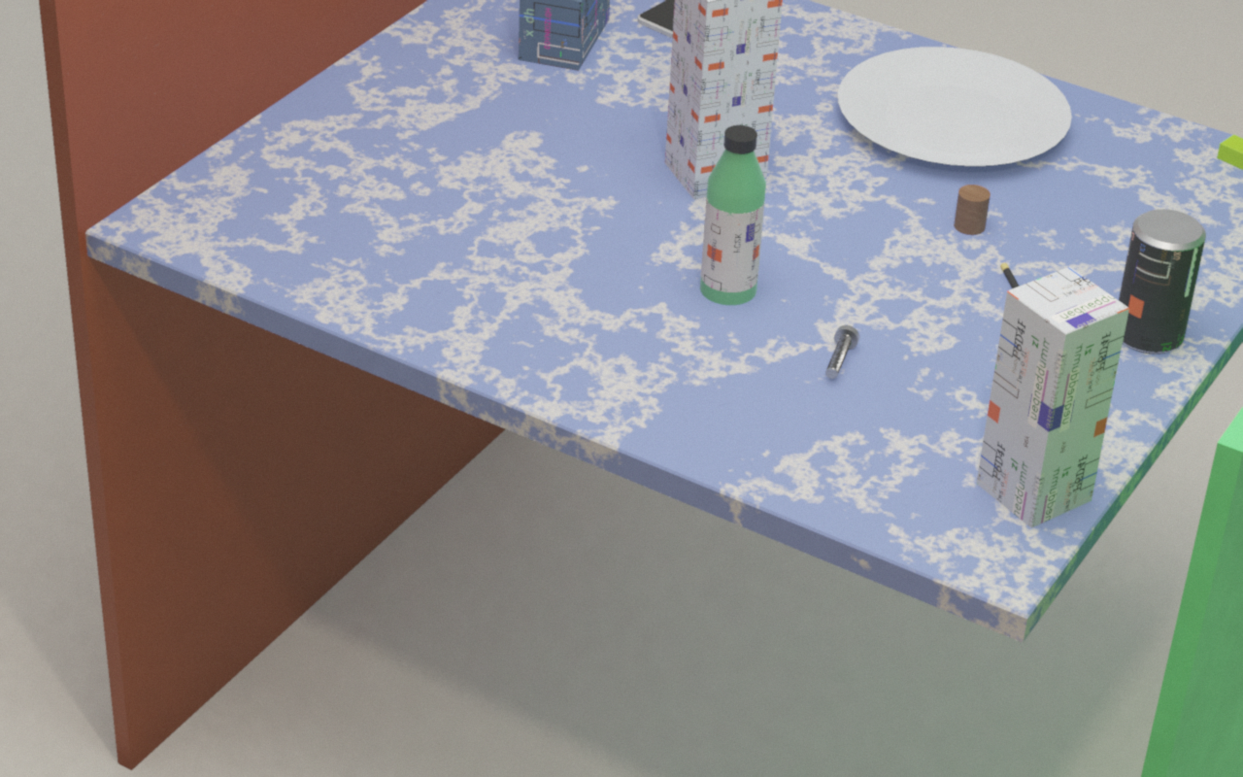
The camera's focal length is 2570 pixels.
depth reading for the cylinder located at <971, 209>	2.51 m
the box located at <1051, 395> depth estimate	2.08 m
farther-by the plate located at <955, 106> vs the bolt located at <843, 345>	0.38 m
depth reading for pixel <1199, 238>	2.31 m
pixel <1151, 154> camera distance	2.66 m
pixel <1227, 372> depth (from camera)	3.59 m
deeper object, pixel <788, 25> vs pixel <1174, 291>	pixel <788, 25>
